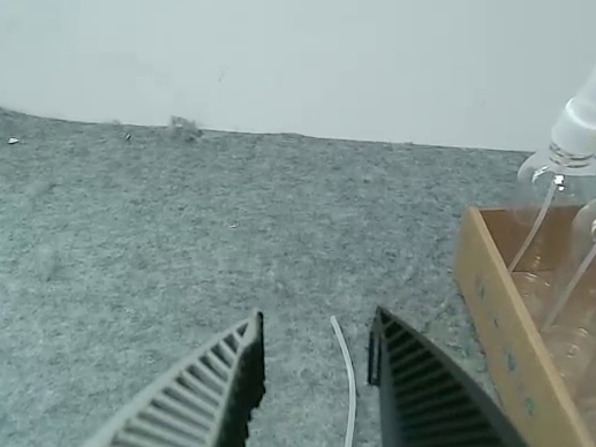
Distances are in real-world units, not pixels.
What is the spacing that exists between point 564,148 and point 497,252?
6.3 cm

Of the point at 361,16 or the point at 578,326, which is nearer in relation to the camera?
the point at 578,326

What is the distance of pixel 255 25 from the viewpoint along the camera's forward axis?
0.455 meters

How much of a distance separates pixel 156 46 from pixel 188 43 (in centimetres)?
3.1

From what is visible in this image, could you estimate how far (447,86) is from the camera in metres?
0.452

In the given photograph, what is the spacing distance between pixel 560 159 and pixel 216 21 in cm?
31.6

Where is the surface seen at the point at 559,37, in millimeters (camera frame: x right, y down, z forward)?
(204, -145, 405)

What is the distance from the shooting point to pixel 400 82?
1.503 ft

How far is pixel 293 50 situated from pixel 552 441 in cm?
36.8

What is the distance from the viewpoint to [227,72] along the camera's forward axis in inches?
19.07

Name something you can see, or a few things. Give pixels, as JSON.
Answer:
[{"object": "thin white dip tube", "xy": [353, 402]}]

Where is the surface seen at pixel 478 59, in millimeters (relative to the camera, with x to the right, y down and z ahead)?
(150, -136, 432)

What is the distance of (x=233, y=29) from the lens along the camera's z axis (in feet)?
1.512

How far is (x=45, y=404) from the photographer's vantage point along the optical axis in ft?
0.774

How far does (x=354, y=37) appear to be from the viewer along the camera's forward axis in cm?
44.3

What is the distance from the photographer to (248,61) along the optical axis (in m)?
0.476

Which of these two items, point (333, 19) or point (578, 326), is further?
point (333, 19)

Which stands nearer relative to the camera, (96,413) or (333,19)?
(96,413)
